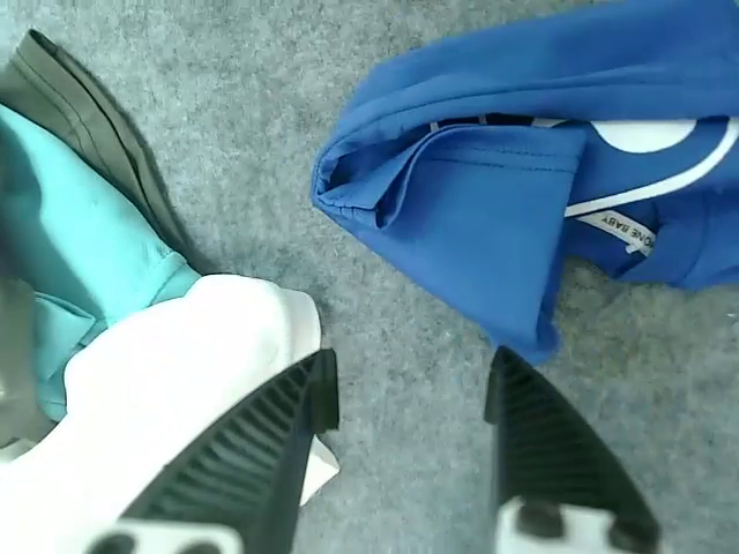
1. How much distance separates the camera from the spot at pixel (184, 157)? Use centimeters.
25.9 cm
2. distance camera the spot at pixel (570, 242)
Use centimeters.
24.1 cm
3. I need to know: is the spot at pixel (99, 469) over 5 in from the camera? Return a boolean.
true
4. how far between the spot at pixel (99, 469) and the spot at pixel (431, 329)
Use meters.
0.155 m
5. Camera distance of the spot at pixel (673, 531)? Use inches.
10.2 in
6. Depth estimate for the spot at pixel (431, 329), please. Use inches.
10.2 in
